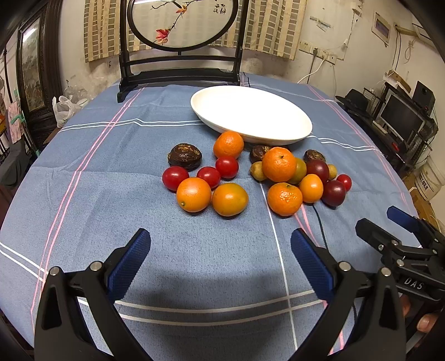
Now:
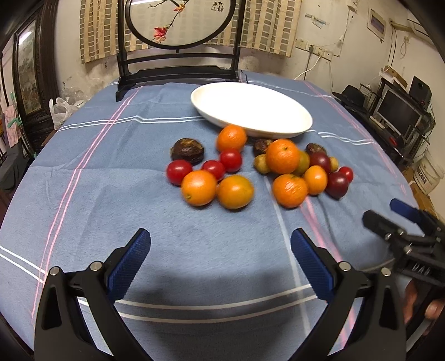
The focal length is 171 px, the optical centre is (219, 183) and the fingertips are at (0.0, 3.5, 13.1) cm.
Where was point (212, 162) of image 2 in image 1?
[208, 168]
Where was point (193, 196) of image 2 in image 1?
[187, 203]
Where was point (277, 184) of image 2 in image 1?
[272, 192]
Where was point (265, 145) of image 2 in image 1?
[262, 152]
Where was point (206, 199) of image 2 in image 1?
[200, 206]
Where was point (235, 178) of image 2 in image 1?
[230, 185]
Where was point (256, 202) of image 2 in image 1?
[250, 210]
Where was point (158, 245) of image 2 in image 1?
[153, 250]
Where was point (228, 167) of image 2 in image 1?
[224, 174]
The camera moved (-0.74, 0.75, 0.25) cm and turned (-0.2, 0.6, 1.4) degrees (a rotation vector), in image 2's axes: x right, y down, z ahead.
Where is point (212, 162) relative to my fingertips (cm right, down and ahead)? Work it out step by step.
Same point in image 1: (208, 168)
Lens distortion: small
Without the rotation = (208, 168) rotated by (0.2, -0.6, -1.4) degrees = (206, 168)
Disparity in x = 206 − 212 = -6 px, too small to triangulate
Estimated depth ≈ 20.1 cm
Right of the camera = (x − centre x) × depth ÷ focal length = (212 − 219) × 20.1 ÷ 171 = -0.8 cm
Down from the camera = (y − centre y) × depth ÷ focal length = (162 − 183) × 20.1 ÷ 171 = -2.5 cm
Offset = (right, down, depth) − fingertips = (-0.8, -2.5, 20.1) − (0.0, 3.5, 13.1) = (-0.8, -6.0, 7.0) cm
Is that point where the fingertips would close? no
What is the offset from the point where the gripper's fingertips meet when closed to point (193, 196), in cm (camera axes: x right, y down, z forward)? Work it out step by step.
Same point in image 1: (187, 203)
Lens distortion: small
Without the rotation = (187, 203) rotated by (0.2, -0.6, -1.4) degrees = (186, 203)
Disparity in x = 186 − 193 = -7 px, too small to triangulate
Estimated depth ≈ 16.7 cm
Right of the camera = (x − centre x) × depth ÷ focal length = (193 − 219) × 16.7 ÷ 171 = -2.5 cm
Down from the camera = (y − centre y) × depth ÷ focal length = (196 − 183) × 16.7 ÷ 171 = 1.3 cm
Offset = (right, down, depth) − fingertips = (-2.5, 1.3, 16.7) − (0.0, 3.5, 13.1) = (-2.5, -2.2, 3.6) cm
Is that point where the fingertips would close? no
